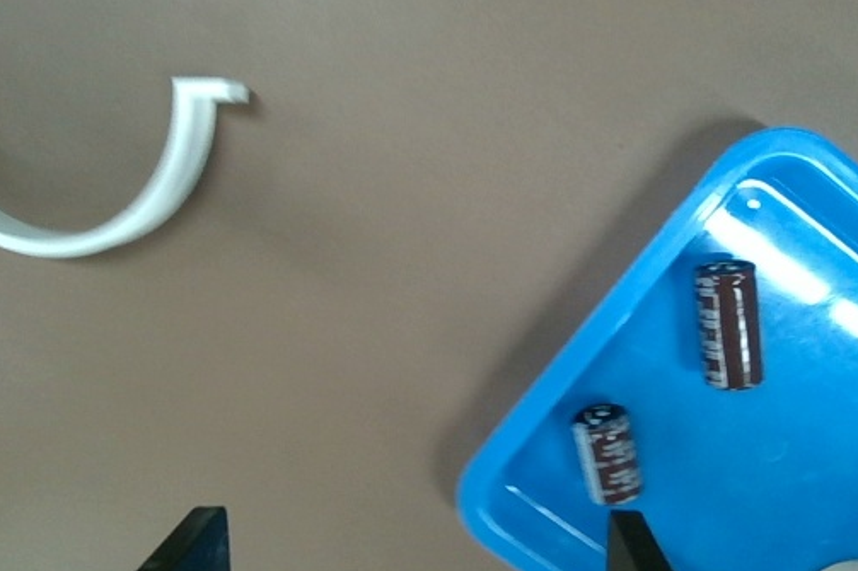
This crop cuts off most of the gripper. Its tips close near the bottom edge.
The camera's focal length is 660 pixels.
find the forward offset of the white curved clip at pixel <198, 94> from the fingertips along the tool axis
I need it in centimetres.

16 cm

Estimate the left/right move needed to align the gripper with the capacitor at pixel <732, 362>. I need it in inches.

right by 6 in

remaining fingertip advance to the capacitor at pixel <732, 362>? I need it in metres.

0.16 m

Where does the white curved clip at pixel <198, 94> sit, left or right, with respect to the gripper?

left

